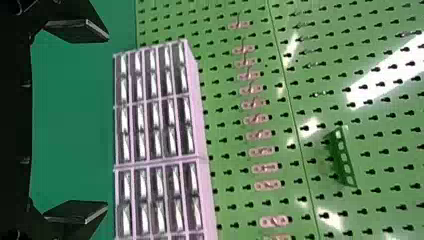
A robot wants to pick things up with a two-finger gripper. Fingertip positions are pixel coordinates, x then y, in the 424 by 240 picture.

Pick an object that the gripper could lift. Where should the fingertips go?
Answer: [[335, 166], [363, 164]]

